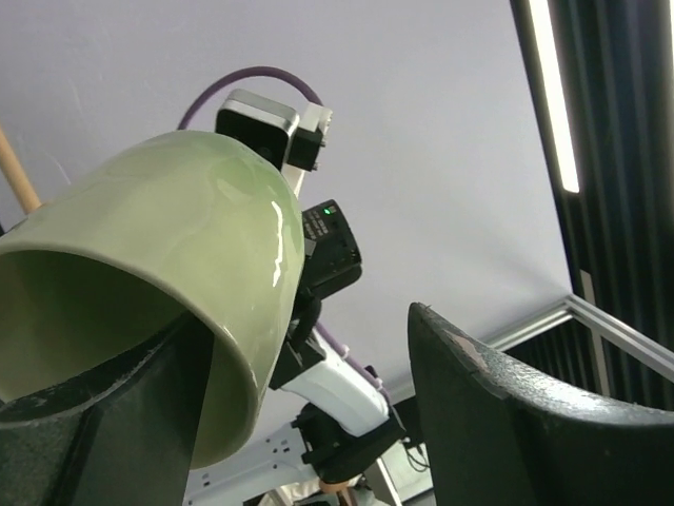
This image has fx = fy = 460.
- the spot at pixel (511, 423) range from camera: 71mm
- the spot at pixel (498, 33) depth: 760mm
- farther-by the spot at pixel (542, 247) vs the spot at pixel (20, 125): 295mm
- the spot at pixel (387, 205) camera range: 816mm
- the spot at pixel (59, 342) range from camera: 138mm
